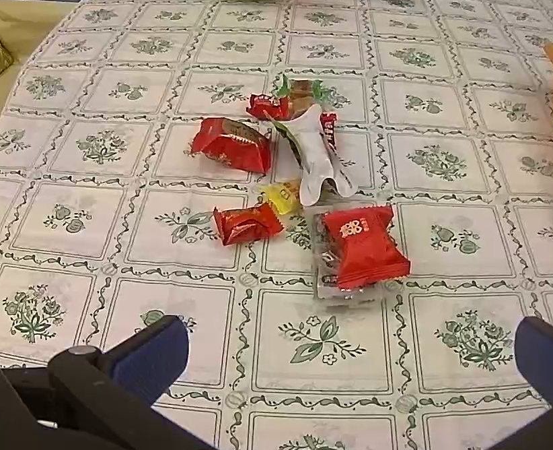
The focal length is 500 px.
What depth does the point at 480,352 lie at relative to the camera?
295mm

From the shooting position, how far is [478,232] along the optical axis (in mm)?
362

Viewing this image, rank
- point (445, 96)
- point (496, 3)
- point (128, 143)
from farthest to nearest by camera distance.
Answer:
point (496, 3) → point (445, 96) → point (128, 143)

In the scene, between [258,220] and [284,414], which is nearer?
[284,414]

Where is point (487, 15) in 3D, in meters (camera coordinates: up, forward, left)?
(0.294, 0.616, -0.289)

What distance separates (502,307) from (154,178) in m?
0.28

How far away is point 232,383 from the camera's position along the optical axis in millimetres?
288

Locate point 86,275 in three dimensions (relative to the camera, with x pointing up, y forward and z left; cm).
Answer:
(-3.6, 33.9, 13.6)

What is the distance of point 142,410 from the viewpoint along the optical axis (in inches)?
3.06

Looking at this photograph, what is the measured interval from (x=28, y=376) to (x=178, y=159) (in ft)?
1.10

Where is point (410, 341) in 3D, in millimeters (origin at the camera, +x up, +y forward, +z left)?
(-74, 303, -83)

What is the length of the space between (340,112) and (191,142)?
0.14m

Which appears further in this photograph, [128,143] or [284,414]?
[128,143]

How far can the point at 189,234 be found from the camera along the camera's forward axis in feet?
1.19

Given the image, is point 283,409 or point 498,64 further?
point 498,64

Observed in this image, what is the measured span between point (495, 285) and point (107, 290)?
27.0 cm

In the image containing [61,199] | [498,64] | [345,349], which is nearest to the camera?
[345,349]

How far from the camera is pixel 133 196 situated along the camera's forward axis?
38.9 cm

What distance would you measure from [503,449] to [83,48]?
23.29 inches

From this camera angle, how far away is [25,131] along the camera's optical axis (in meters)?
0.44

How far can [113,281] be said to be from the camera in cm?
33.5

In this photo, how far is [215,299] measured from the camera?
0.33 metres

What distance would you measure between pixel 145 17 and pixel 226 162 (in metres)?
0.30
